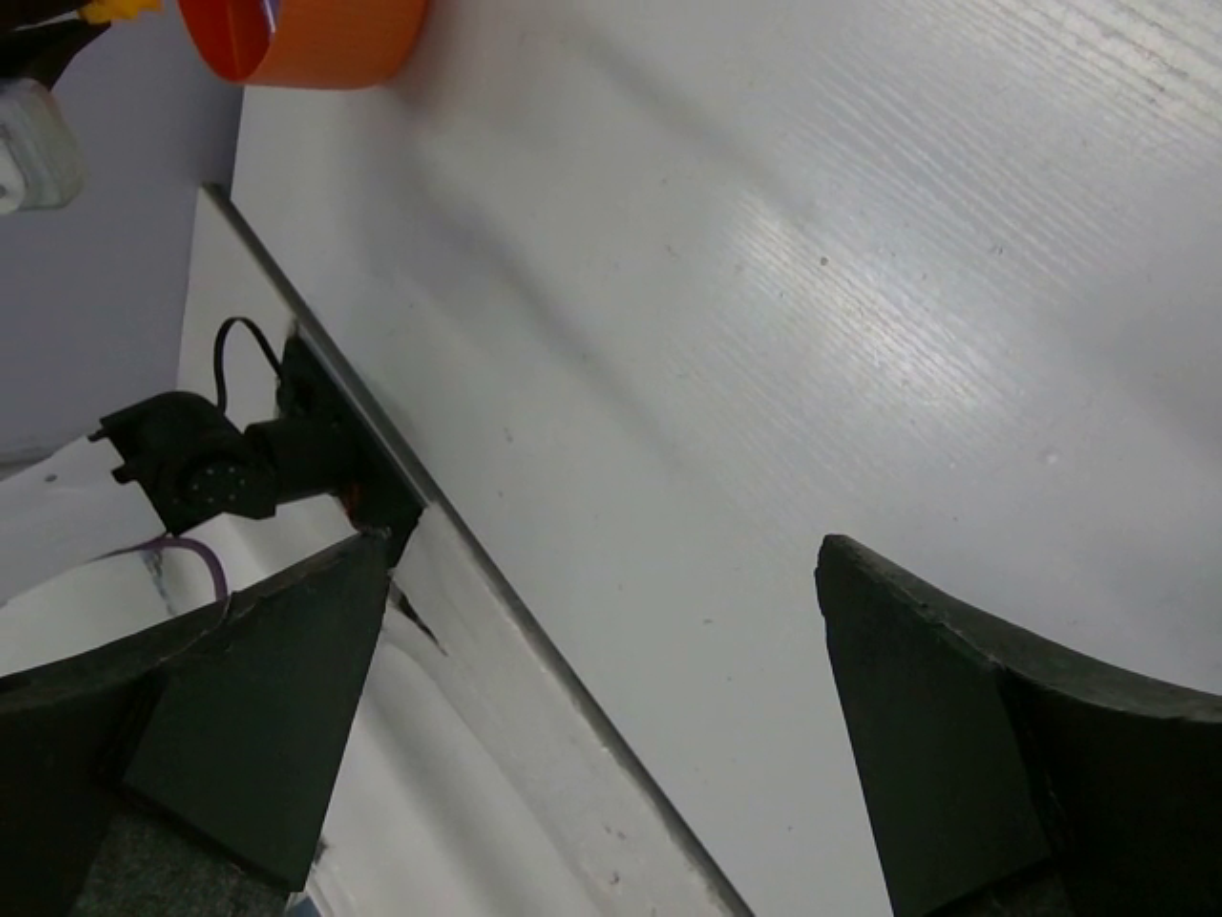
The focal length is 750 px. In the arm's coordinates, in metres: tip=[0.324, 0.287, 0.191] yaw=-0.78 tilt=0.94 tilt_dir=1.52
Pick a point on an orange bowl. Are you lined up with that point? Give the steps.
Orange bowl: pixel (329, 42)
Going straight down, the gripper lands at: (939, 424)
Offset right in the picture ≈ -0.300 m
Offset up in the picture ≈ 0.173 m
Picture right, in the arm's axes = (cos(yaw), sin(yaw)) = (cos(-0.78), sin(-0.78)) = (0.711, -0.703)
Picture up, in the arm's axes = (-sin(yaw), cos(yaw)) = (0.703, 0.711)
Move = offset right × picture right + offset up × picture up = -0.300 × (0.711, -0.703) + 0.173 × (0.703, 0.711) = (-0.092, 0.334) m
Goal = tip + move = (0.324, 0.287) + (-0.092, 0.334) = (0.232, 0.621) m
Length of the move = √((-0.092)² + 0.334²) = 0.346 m
Lined up (within 0.02 m)? 0.346 ≥ 0.02, so no
